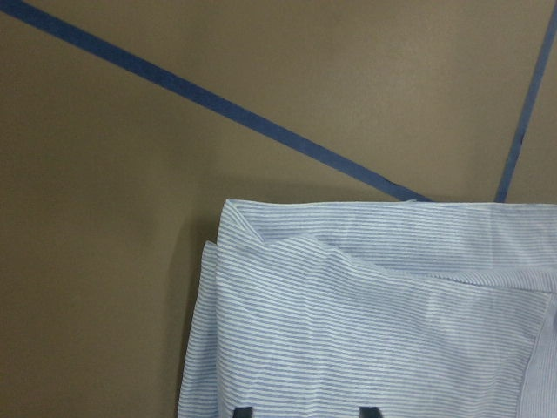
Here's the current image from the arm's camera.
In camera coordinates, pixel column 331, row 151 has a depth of 272 mm.
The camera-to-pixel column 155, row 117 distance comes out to 233 mm.
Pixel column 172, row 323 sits 241 mm from the camera.
